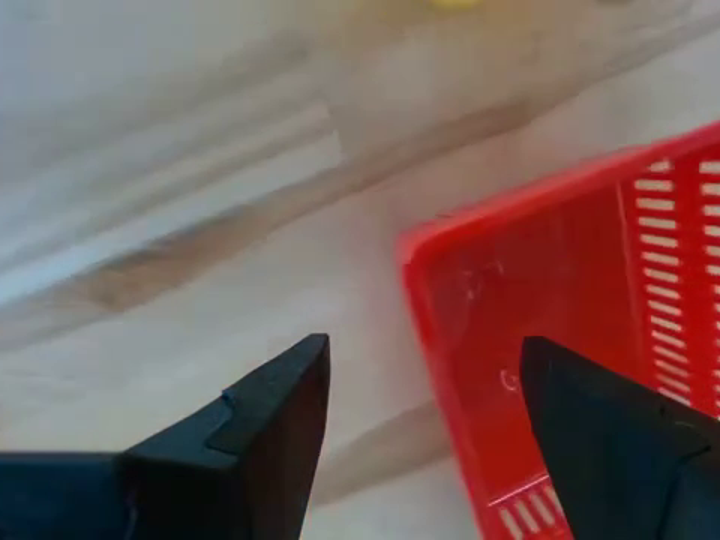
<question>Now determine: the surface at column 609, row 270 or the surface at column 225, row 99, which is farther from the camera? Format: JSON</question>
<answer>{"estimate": "surface at column 609, row 270"}</answer>
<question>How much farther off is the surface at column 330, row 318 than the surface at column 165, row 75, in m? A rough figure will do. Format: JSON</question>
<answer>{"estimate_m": 0.03}</answer>
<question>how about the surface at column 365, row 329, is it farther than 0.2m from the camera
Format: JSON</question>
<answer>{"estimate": false}</answer>
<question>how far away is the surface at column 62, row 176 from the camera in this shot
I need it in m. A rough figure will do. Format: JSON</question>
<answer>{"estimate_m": 0.14}</answer>
